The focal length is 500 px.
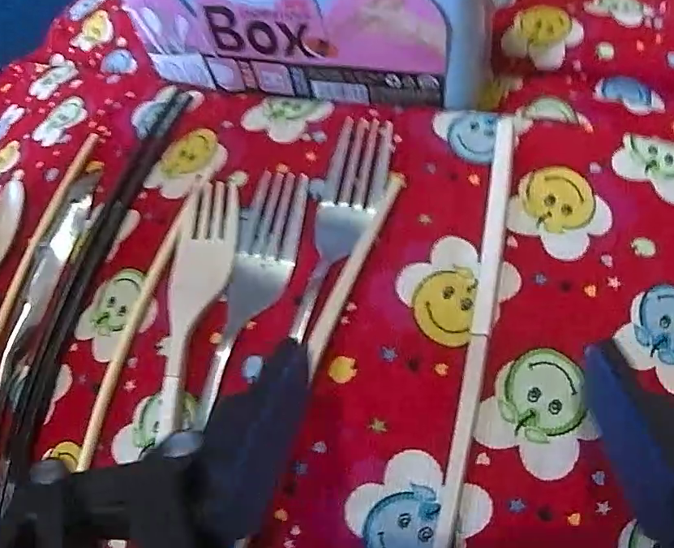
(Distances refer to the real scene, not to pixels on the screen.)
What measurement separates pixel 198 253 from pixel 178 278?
1.2 centimetres

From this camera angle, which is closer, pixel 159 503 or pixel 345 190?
pixel 159 503

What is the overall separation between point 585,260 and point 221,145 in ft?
0.528

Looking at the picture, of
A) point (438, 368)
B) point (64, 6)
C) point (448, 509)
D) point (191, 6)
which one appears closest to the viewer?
point (448, 509)

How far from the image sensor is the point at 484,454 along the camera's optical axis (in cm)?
13.2

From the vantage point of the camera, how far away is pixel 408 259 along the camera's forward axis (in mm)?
169

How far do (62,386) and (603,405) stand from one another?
7.55 inches

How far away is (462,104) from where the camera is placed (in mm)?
205

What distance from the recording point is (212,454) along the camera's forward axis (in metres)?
0.081

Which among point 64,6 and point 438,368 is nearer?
point 438,368

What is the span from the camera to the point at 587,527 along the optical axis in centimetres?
11.4

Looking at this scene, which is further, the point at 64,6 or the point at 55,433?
the point at 64,6

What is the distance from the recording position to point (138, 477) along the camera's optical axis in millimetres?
76

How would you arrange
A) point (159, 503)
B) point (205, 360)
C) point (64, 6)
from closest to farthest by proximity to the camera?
point (159, 503), point (205, 360), point (64, 6)

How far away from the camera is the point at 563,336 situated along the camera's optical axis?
14.2cm

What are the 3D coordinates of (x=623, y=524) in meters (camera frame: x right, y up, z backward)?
(0.076, -0.074, -0.111)

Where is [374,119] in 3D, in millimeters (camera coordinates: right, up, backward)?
(15, 65, -203)

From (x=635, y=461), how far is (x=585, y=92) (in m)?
0.190

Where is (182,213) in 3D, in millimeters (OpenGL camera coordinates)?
(-65, 23, -201)

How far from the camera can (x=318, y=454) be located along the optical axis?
145 millimetres

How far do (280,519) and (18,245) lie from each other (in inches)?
7.53

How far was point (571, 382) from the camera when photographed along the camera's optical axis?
135 millimetres

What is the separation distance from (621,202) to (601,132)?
34mm
